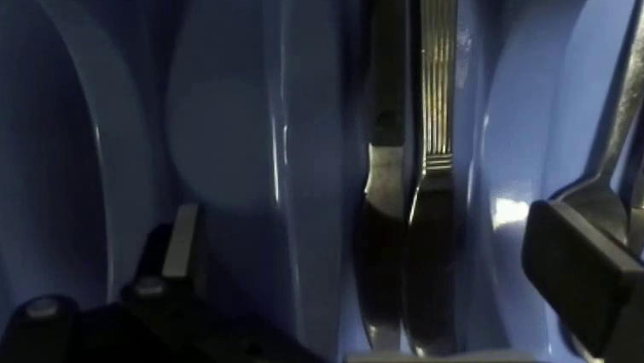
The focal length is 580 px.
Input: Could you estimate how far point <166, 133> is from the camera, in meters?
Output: 0.207 meters
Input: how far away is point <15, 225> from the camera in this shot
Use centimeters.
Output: 21.9 centimeters
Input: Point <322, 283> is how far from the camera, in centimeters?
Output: 22.2 centimeters
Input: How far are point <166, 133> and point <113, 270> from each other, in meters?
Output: 0.055 meters
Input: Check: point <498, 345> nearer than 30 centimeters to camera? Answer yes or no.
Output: yes
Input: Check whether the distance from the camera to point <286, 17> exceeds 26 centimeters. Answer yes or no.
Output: no
